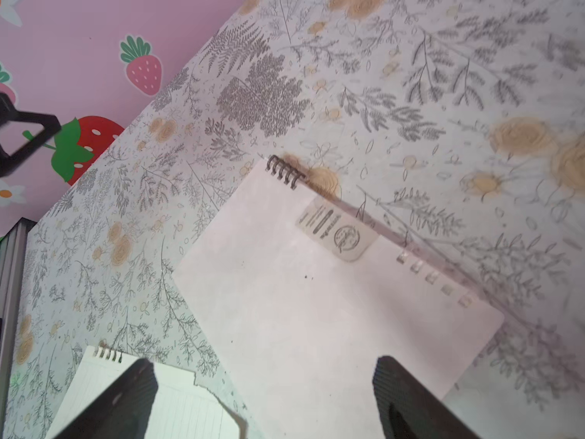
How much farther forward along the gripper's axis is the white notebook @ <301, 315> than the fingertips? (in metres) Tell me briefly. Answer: 0.087 m or so.
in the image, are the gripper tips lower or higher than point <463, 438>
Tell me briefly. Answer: In the image, the gripper tips appear higher than point <463, 438>.
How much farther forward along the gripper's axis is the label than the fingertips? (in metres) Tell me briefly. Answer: 0.134 m or so.
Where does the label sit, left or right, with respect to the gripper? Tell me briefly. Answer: I'd say right.
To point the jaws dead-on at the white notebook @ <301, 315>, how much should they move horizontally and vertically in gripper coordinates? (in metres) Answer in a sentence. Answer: It's 0.029 m to the right and 0.058 m down in the gripper's frame.
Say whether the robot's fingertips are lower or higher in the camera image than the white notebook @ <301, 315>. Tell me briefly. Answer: In the camera image, the robot's fingertips appear lower than the white notebook @ <301, 315>.
